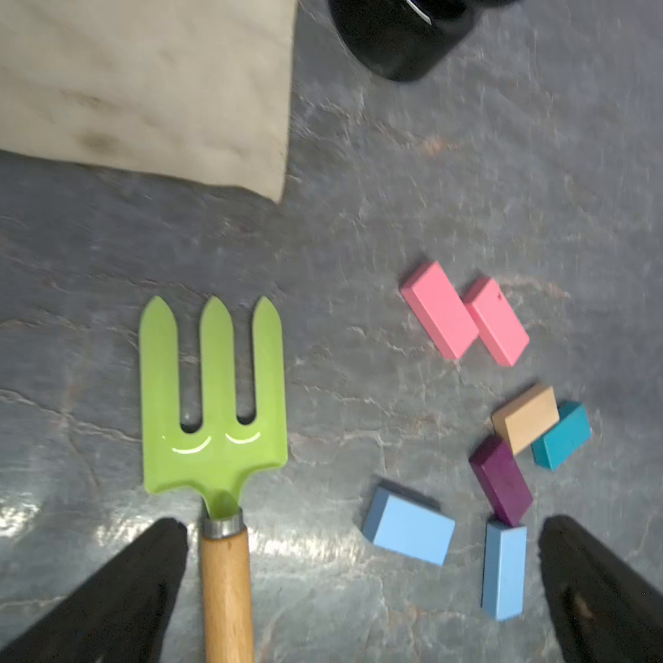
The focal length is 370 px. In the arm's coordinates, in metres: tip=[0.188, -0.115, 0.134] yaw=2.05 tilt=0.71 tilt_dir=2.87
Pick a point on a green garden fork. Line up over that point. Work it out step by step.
Green garden fork: pixel (209, 459)
Going straight down, the gripper lands at: (242, 434)
Error right in the picture: about -0.018 m
Error up in the picture: about -0.010 m
Picture right, in the arm's axes = (cos(yaw), sin(yaw)) = (cos(2.05), sin(2.05)) = (-0.461, 0.887)
Picture up, in the arm's axes = (-sin(yaw), cos(yaw)) = (-0.887, -0.461)
Move = error right * picture right + error up * picture up = -0.018 * (-0.461, 0.887) + (-0.010) * (-0.887, -0.461) = (0.017, -0.011) m
Target = tip + move = (0.188, -0.115) + (0.017, -0.011) = (0.205, -0.126) m
Distance to move = sqrt(0.017^2 + (-0.011)^2) = 0.02025 m
Already lined up (within 0.02 m)? 0.02025 >= 0.02, so no
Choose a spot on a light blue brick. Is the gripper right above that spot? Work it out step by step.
Light blue brick: pixel (404, 526)
Going straight down, the gripper lands at: (242, 434)
Error right in the picture: about 0.097 m
Error up in the picture: about -0.064 m
Picture right, in the arm's axes = (cos(yaw), sin(yaw)) = (cos(2.05), sin(2.05)) = (-0.461, 0.887)
Picture up, in the arm's axes = (-sin(yaw), cos(yaw)) = (-0.887, -0.461)
Move = error right * picture right + error up * picture up = 0.097 * (-0.461, 0.887) + (-0.064) * (-0.887, -0.461) = (0.012, 0.116) m
Target = tip + move = (0.188, -0.115) + (0.012, 0.116) = (0.200, 0.001) m
Distance to move = sqrt(0.012^2 + 0.116^2) = 0.117 m
Lined up (within 0.02 m)? 0.117 >= 0.02, so no
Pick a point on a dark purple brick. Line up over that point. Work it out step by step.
Dark purple brick: pixel (492, 461)
Going straight down, the gripper lands at: (242, 434)
Error right in the picture: about 0.178 m
Error up in the picture: about -0.039 m
Picture right, in the arm's axes = (cos(yaw), sin(yaw)) = (cos(2.05), sin(2.05)) = (-0.461, 0.887)
Picture up, in the arm's axes = (-sin(yaw), cos(yaw)) = (-0.887, -0.461)
Move = error right * picture right + error up * picture up = 0.178 * (-0.461, 0.887) + (-0.039) * (-0.887, -0.461) = (-0.047, 0.176) m
Target = tip + move = (0.188, -0.115) + (-0.047, 0.176) = (0.141, 0.061) m
Distance to move = sqrt((-0.047)^2 + 0.176^2) = 0.182 m
Already lined up (within 0.02 m)? 0.182 >= 0.02, so no
